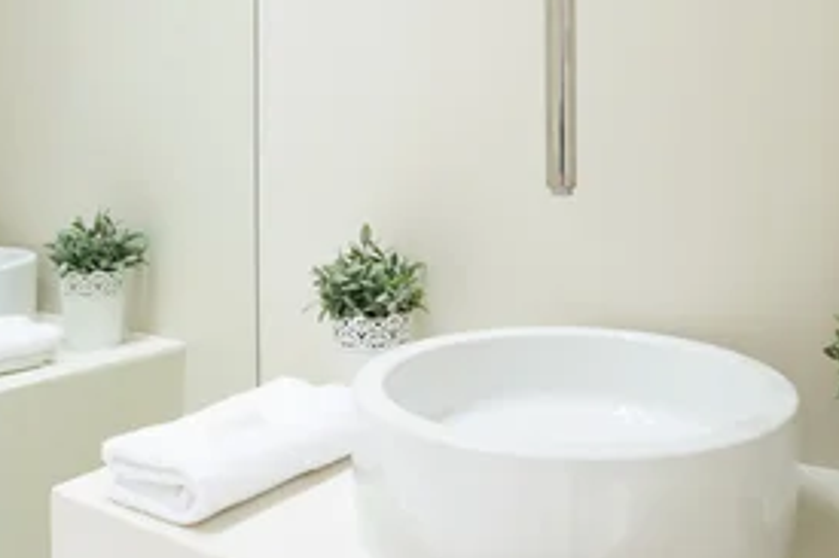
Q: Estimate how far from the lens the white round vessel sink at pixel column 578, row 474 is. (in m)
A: ~0.889 m
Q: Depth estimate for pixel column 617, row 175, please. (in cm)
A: ~134.6 cm
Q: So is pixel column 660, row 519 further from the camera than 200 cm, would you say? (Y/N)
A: N
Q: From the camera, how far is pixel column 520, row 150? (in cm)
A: ~142.4 cm
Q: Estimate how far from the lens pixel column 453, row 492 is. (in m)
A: ~0.920 m
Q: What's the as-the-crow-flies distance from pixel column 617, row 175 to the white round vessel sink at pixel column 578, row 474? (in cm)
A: ~52.2 cm
